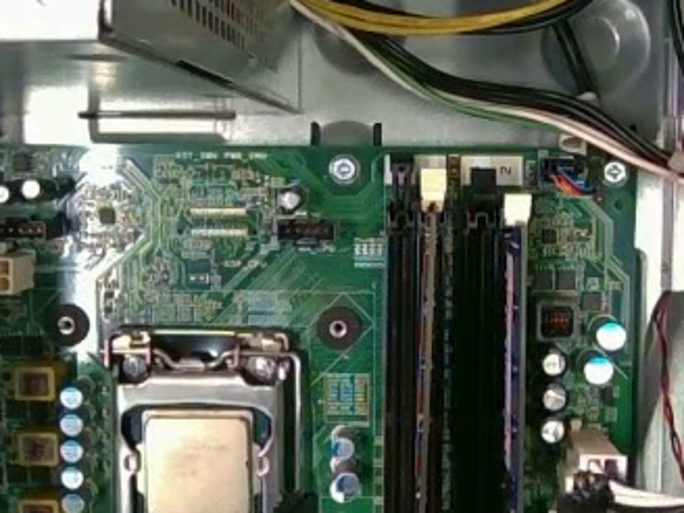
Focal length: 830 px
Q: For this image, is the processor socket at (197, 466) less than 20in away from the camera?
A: yes
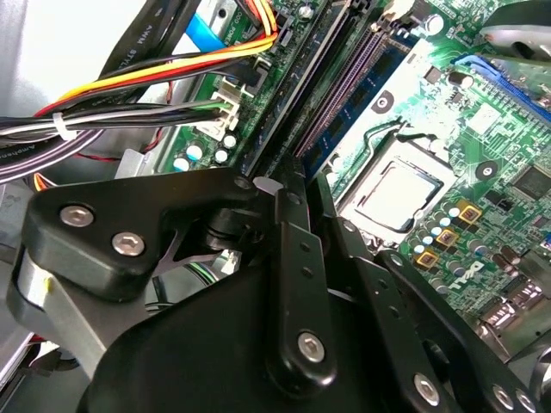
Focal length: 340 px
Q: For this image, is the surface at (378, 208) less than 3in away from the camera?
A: no
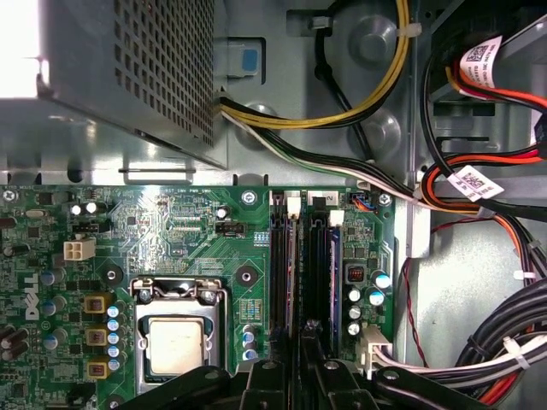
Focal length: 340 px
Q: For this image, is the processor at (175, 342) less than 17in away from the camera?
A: yes
